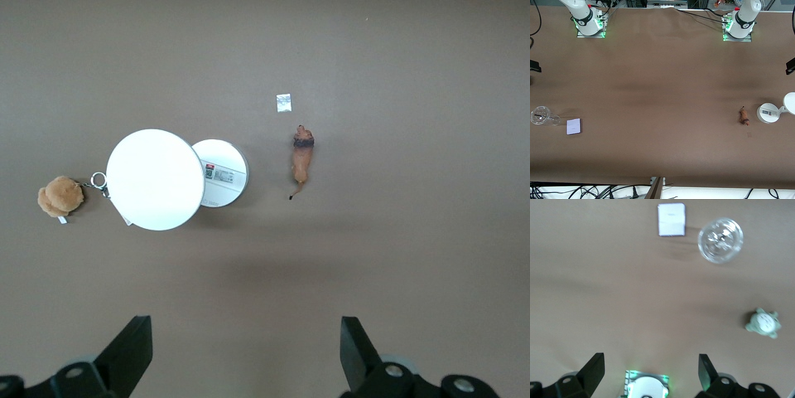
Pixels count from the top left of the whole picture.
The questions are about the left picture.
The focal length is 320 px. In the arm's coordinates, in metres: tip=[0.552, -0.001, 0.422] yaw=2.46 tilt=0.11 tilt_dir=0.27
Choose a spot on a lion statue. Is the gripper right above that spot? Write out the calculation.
Lion statue: pixel (303, 161)
Spot straight below the gripper: (276, 194)
Error right in the image ≈ 0.047 m
Error up in the image ≈ 0.063 m
Image right, in the arm's axes = (cos(yaw), sin(yaw)) = (cos(2.46), sin(2.46)) = (-0.777, 0.630)
Image up, in the arm's axes = (-sin(yaw), cos(yaw)) = (-0.630, -0.777)
Move = error right · image right + error up · image up = 0.047 · (-0.777, 0.630) + 0.063 · (-0.630, -0.777) = (-0.076, -0.019) m
Goal = tip + move = (0.552, -0.001) + (-0.076, -0.019) = (0.476, -0.020) m
Length of the move = √((-0.076)² + (-0.019)²) = 0.078 m
Lined up (within 0.02 m)? 0.078 ≥ 0.02, so no
